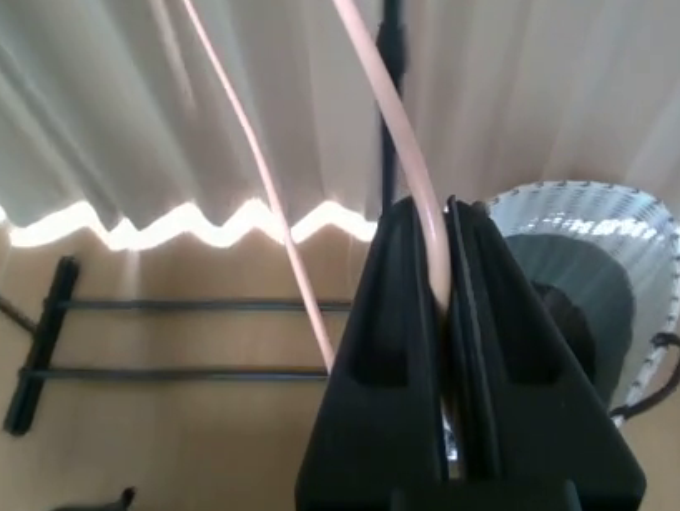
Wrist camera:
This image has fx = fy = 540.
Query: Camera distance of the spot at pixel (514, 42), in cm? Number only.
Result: 88.4
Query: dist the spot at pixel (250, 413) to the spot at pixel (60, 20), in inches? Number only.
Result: 30.5
